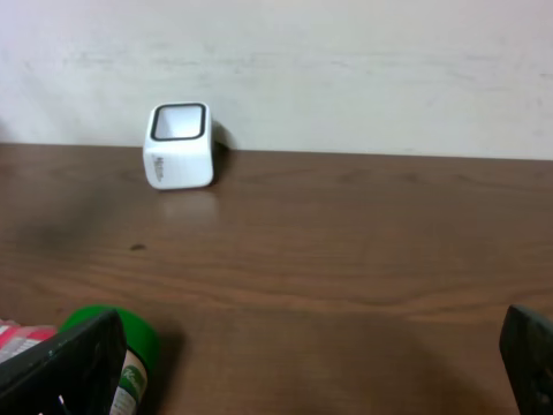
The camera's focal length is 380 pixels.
The span of the scanner @ (x=182, y=145) from edge to edge is 3.4 inches.
